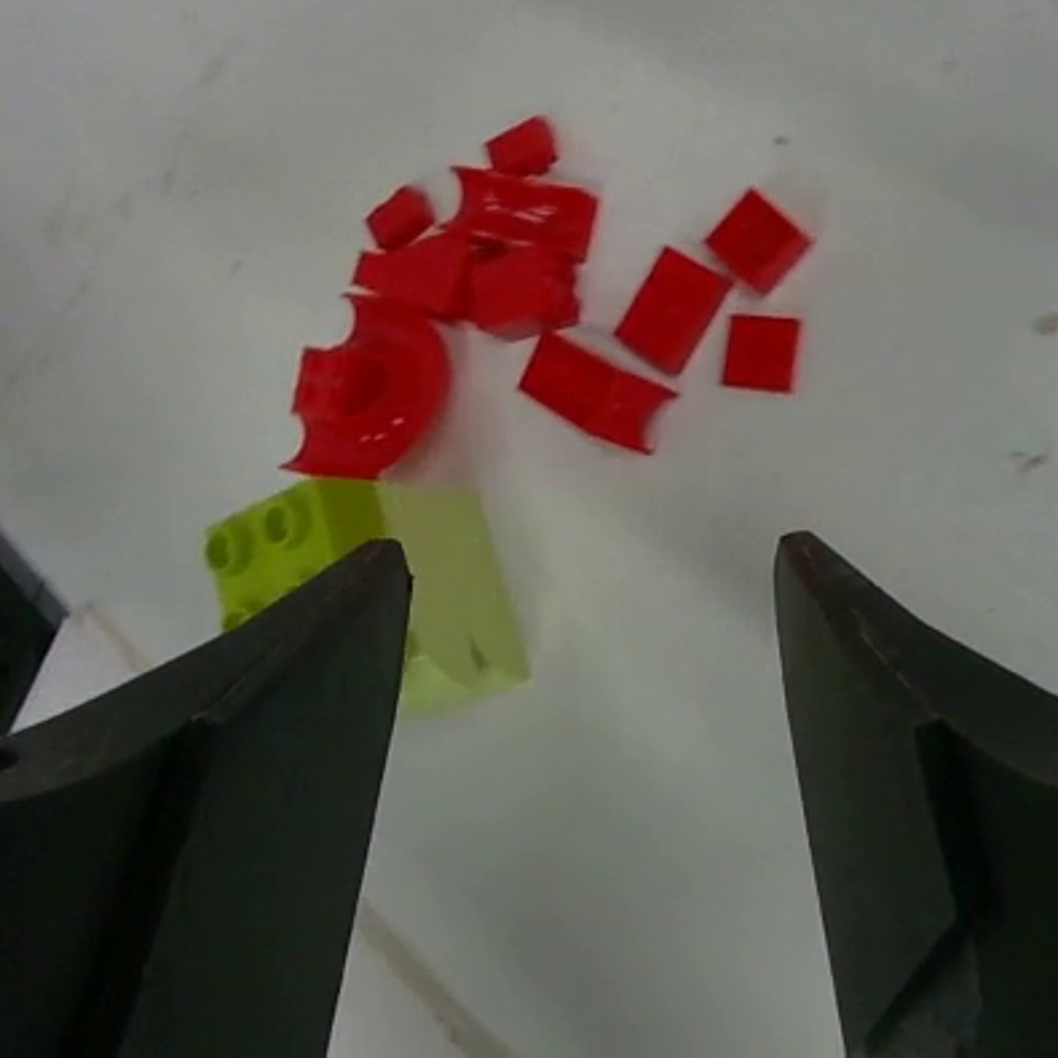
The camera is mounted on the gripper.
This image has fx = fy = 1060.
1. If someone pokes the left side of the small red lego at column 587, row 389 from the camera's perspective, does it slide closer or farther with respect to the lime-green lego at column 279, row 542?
Farther.
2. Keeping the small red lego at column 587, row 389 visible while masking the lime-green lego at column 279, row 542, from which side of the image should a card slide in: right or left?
Left.
